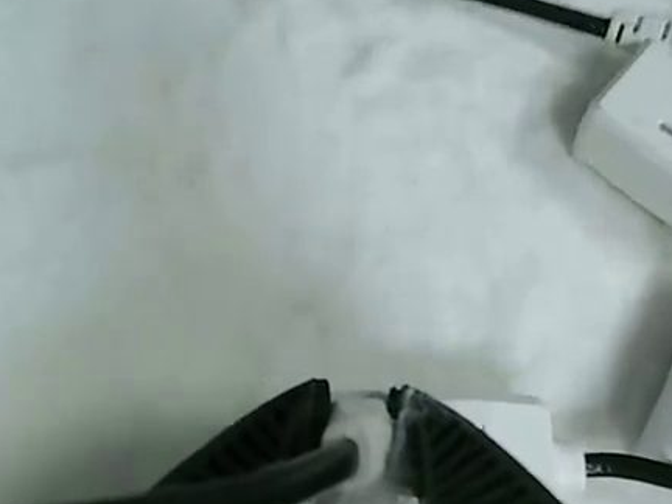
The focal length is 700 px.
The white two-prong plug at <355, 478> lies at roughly 12 centimeters from the camera.
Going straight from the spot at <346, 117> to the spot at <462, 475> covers 10 centimeters.
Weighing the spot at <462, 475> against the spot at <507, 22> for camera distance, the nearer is the spot at <462, 475>.
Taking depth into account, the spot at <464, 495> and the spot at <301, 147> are 10 centimeters apart.
